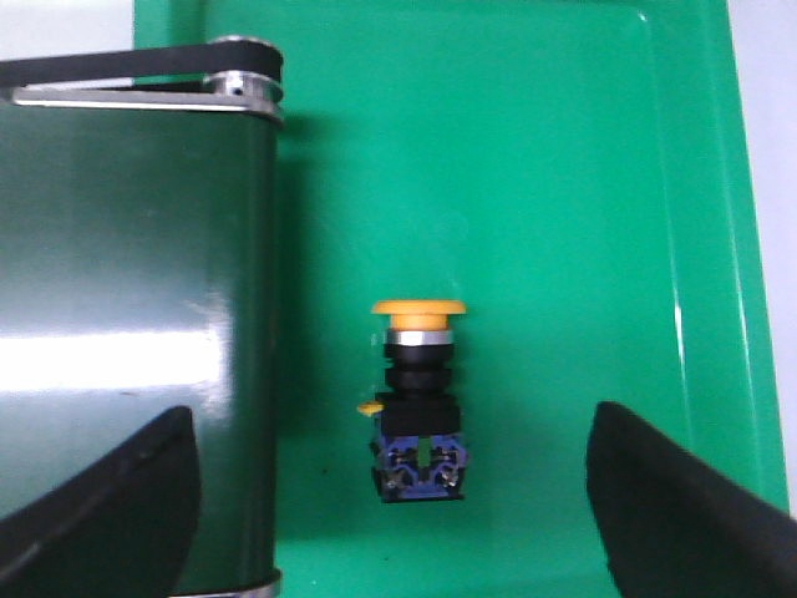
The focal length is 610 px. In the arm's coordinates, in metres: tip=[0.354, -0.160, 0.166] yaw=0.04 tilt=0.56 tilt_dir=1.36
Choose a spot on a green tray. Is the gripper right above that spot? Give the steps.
Green tray: at (532, 162)
Spot straight below the gripper: (352, 422)
Error right in the picture ≈ 0.089 m
Error up in the picture ≈ 0.123 m
Picture right, in the arm's axes = (cos(yaw), sin(yaw)) = (cos(0.04), sin(0.04)) = (0.999, 0.040)
Picture up, in the arm's axes = (-sin(yaw), cos(yaw)) = (-0.040, 0.999)
Move = error right × picture right + error up × picture up = 0.089 × (0.999, 0.040) + 0.123 × (-0.040, 0.999) = (0.084, 0.126) m
Target = tip + move = (0.354, -0.160) + (0.084, 0.126) = (0.438, -0.034) m
Length of the move = √(0.084² + 0.126²) = 0.151 m
Lined up (within 0.02 m)? 0.151 ≥ 0.02, so no
